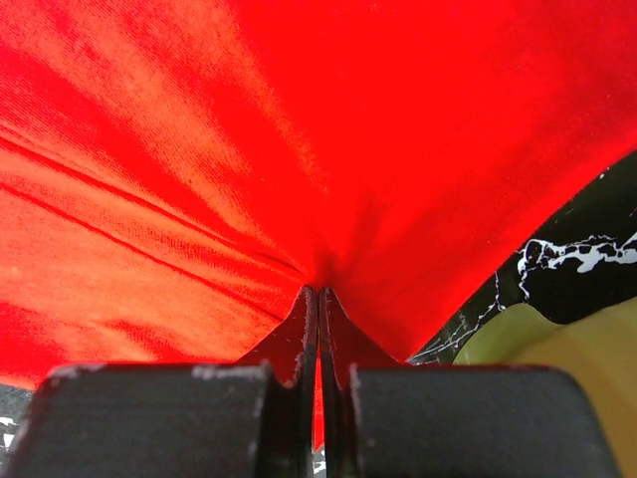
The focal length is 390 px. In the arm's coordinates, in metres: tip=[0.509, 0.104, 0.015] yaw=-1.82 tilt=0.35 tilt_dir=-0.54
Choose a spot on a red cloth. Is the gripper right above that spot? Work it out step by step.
Red cloth: at (209, 156)
Spot straight below the gripper: (317, 294)
Offset right in the image ≈ -0.032 m
Offset up in the image ≈ 0.055 m
Image right, in the arm's axes = (cos(yaw), sin(yaw)) = (cos(-1.82), sin(-1.82)) = (-0.247, -0.969)
Image up, in the arm's axes = (-sin(yaw), cos(yaw)) = (0.969, -0.247)
Move = offset right × image right + offset up × image up = -0.032 × (-0.247, -0.969) + 0.055 × (0.969, -0.247) = (0.061, 0.017) m
Target = tip + move = (0.509, 0.104) + (0.061, 0.017) = (0.570, 0.121) m
Distance to move = √(0.061² + 0.017²) = 0.063 m
Lined up (within 0.02 m)? 0.063 ≥ 0.02, so no
